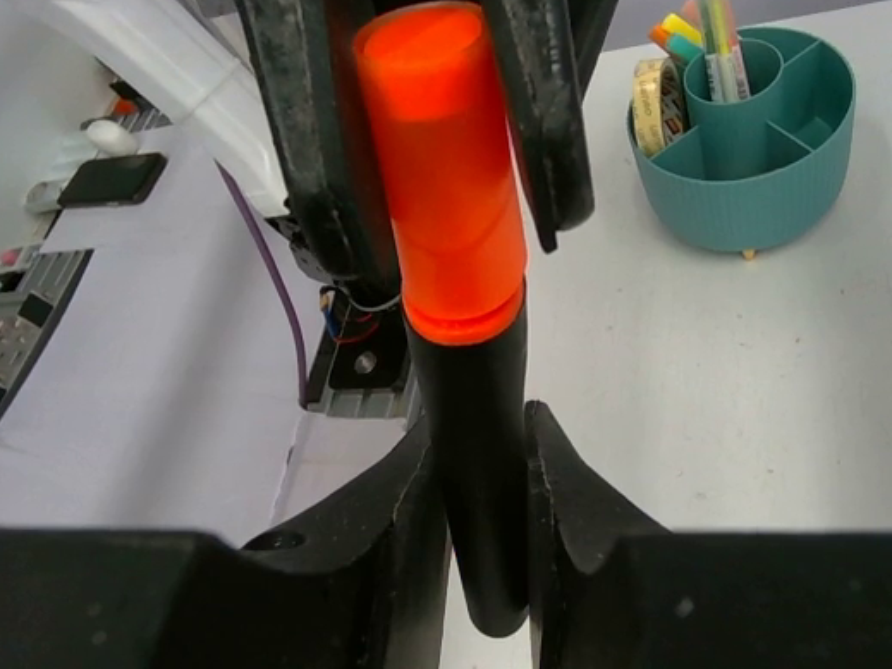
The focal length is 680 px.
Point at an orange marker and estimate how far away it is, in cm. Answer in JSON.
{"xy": [432, 92], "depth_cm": 6.6}
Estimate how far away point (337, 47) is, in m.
0.064
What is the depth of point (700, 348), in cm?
47.6
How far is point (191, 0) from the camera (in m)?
0.408
